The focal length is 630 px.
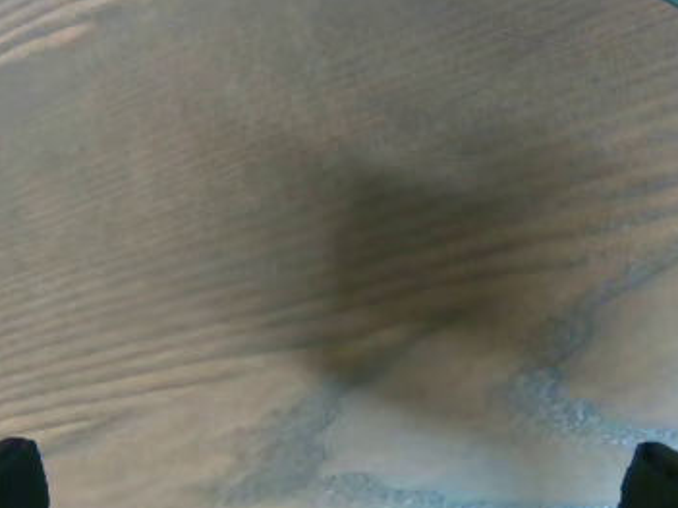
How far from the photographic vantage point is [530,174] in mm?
221

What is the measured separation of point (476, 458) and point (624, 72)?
5.57 inches

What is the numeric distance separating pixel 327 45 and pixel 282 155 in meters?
0.048

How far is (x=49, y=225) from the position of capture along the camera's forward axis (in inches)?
11.08

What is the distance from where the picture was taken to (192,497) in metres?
0.239

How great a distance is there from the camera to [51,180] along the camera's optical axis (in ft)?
0.936

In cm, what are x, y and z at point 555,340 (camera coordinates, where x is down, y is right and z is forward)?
(2.9, 7.2, 21.0)

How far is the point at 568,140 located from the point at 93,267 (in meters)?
0.199

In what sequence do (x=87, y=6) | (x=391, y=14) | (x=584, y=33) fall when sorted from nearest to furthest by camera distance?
(x=584, y=33) → (x=391, y=14) → (x=87, y=6)

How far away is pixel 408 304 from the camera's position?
0.742 ft

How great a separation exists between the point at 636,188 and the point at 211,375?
0.168 meters

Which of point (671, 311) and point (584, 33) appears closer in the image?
point (671, 311)

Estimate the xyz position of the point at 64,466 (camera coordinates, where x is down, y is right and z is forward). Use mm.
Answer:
(89, -115, 258)

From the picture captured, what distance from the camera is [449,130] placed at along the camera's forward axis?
0.762 ft

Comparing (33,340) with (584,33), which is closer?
(584,33)

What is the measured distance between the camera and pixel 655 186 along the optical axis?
0.208 meters

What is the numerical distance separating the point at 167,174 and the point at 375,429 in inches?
5.37

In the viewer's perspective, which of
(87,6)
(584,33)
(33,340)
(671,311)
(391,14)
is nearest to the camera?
(671,311)

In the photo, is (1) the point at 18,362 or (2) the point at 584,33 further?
(1) the point at 18,362

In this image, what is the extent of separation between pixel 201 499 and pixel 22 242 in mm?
144

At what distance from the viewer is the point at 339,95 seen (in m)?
0.248

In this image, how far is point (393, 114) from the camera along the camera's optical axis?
240 mm

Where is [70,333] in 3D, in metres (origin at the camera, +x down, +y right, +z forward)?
(0.034, -0.116, 0.268)
